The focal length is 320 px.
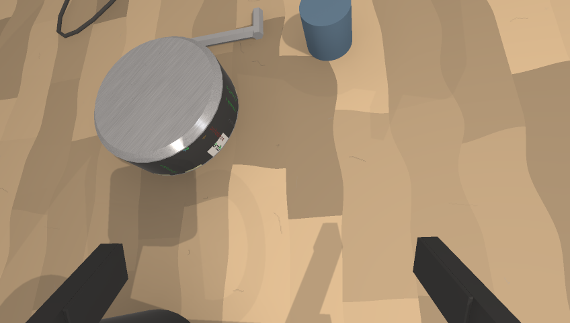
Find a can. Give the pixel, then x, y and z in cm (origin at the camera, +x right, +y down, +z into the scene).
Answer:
(166, 106), at (-6.8, -3.1, 18.0)

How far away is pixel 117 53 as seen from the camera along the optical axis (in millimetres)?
252

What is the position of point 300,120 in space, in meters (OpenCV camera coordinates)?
(0.009, -0.026, 0.199)

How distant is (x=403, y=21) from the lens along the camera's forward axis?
205 millimetres

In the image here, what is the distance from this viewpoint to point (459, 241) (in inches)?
6.22

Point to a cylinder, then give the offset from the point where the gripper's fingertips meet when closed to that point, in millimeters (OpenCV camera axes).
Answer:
(327,27), offset (28, -106, 80)

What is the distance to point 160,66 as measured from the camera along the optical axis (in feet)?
0.627

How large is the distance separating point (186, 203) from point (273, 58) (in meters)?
0.113

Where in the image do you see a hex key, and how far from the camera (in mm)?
(237, 33), 223 mm

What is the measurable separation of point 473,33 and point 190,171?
19.5cm

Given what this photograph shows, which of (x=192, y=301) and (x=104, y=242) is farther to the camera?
(x=104, y=242)

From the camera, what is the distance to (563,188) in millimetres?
156

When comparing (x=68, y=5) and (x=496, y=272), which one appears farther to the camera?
(x=68, y=5)

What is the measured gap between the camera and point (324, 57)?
20.5 cm

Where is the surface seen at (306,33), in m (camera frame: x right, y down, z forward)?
(0.013, -0.078, 0.193)

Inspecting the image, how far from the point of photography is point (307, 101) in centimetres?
20.2

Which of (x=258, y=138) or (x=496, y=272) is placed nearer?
(x=496, y=272)

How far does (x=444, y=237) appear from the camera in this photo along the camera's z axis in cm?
16.0

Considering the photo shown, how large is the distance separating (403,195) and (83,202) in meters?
0.205

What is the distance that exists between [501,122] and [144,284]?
22.2 centimetres
